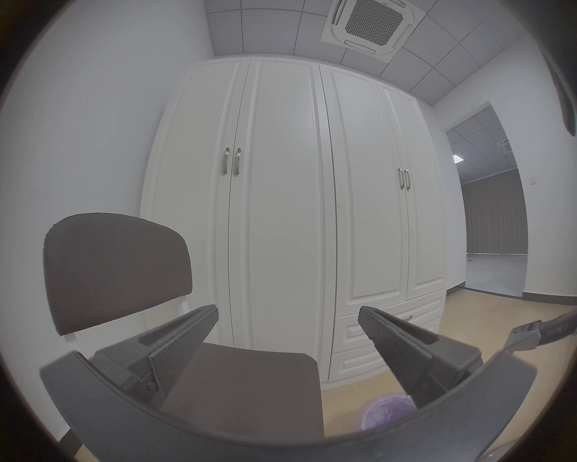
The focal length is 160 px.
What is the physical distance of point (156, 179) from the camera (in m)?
0.496

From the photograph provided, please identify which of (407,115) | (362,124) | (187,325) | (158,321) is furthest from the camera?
(407,115)

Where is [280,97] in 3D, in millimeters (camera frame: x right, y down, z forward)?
(-39, -619, 585)

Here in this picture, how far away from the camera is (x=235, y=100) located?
55.6 centimetres

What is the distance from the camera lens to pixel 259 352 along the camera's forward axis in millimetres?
362

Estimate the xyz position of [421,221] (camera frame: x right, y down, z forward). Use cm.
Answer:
(68.5, -5.1, 65.3)

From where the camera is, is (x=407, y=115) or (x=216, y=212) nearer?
(x=216, y=212)

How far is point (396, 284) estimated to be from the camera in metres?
0.611

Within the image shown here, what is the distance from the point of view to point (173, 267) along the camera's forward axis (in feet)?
1.159

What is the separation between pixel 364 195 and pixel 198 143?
720 mm

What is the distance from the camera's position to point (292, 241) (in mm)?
556

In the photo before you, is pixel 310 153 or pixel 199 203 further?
pixel 310 153

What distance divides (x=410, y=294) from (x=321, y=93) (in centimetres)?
110.5

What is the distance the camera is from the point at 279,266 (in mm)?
546

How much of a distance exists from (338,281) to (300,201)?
338 mm

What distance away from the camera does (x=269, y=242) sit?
545 mm

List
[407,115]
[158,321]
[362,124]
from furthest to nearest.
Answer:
[407,115]
[362,124]
[158,321]

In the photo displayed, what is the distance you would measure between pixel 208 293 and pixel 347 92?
1168mm

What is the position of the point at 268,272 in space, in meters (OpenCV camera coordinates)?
(-0.072, 0.146, 0.539)

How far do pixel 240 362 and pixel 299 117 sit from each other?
35.35 inches

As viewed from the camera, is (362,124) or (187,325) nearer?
(187,325)

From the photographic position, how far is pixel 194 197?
0.516 m

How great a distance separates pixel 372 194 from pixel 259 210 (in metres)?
0.477
